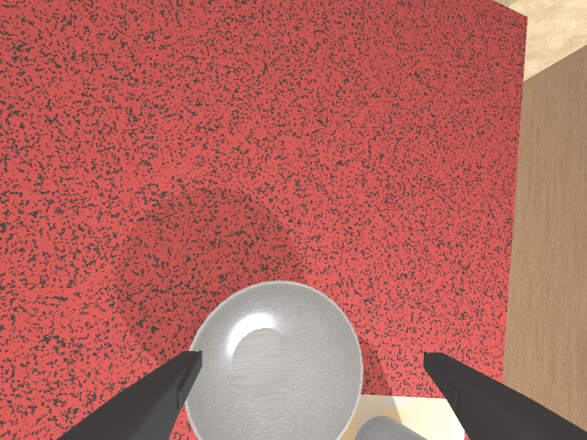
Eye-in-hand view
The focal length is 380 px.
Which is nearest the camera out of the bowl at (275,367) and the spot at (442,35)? bowl at (275,367)
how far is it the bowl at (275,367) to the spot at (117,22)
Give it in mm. 476
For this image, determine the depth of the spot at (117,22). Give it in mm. 483
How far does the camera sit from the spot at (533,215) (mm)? 1585
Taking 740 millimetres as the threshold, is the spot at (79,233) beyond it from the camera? No
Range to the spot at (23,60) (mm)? 444
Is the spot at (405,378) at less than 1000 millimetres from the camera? Yes
